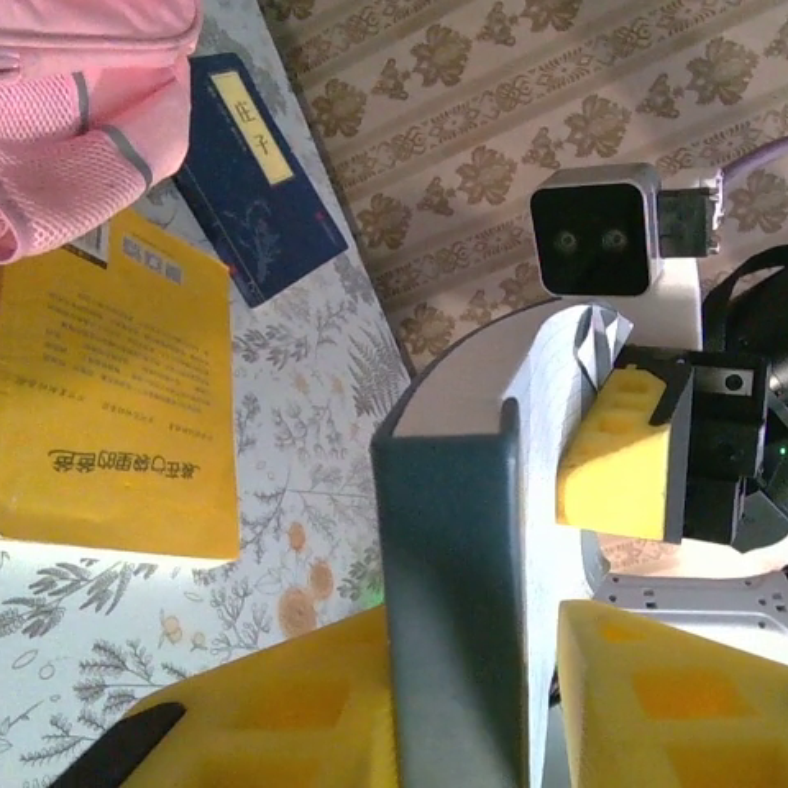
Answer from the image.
Quick check: is the bag seen at (69, 91) within 30 inches of the fingertips on the gripper, as the crow flies? Reply YES or NO.
YES
If the gripper wants to steer clear of the book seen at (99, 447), which way should it move laterally?
right
relative to the bag seen at (69, 91), is the book down or up in the photo
down
